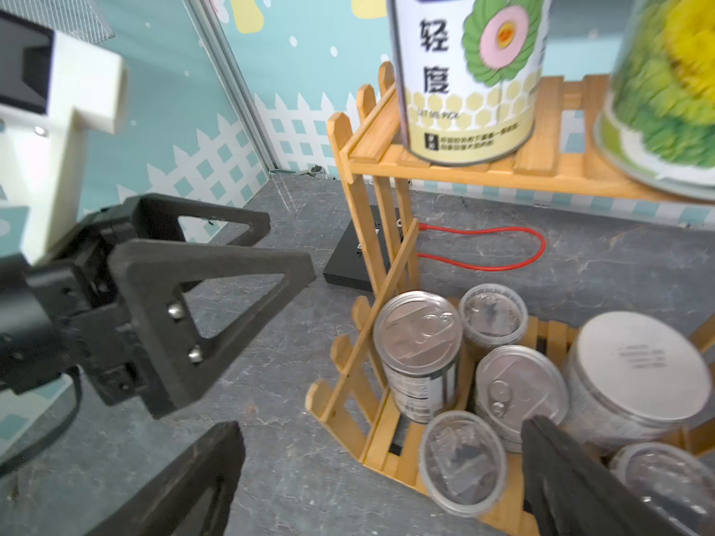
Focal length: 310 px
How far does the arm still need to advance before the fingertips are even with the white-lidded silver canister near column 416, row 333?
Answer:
Approx. 6.3 in
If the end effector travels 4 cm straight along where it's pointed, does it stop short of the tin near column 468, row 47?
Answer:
Yes
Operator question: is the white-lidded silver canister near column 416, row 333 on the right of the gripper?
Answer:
Yes
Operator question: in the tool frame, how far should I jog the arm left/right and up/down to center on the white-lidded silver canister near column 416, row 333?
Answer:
Right by 1.2 in, down by 3.3 in
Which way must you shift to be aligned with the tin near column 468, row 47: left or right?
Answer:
Right
